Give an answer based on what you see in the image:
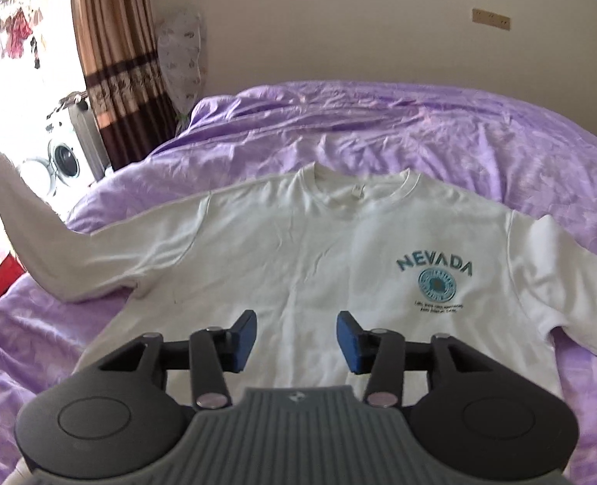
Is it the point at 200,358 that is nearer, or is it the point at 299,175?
the point at 200,358

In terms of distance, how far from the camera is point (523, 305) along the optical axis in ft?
0.820

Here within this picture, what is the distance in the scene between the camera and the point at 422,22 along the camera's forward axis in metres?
1.186

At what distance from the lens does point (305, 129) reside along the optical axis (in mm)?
612

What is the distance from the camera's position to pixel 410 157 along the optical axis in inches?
19.39

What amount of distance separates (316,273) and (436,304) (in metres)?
0.137

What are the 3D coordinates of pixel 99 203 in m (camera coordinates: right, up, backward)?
(-0.384, 0.076, -0.462)

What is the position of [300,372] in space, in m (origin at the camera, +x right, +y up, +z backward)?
(0.001, -0.113, -0.235)

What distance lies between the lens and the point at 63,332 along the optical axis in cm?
26.3

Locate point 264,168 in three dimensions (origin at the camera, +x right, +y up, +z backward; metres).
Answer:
(-0.062, 0.135, -0.515)

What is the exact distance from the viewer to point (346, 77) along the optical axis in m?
1.538

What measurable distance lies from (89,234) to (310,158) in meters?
0.424

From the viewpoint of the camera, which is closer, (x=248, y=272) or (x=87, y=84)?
(x=248, y=272)

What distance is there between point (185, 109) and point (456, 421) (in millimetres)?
2109

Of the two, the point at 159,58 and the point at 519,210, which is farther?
the point at 159,58

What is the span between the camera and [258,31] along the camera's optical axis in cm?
145.5

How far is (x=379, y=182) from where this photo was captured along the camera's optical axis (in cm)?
44.8

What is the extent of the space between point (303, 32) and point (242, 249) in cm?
165.0

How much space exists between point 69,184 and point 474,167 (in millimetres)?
2467

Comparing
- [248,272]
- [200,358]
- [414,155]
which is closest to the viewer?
[200,358]

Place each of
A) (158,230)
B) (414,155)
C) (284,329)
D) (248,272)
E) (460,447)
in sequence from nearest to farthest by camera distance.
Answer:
1. (460,447)
2. (284,329)
3. (248,272)
4. (158,230)
5. (414,155)

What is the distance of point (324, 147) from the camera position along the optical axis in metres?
0.551

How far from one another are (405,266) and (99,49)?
5.610 ft
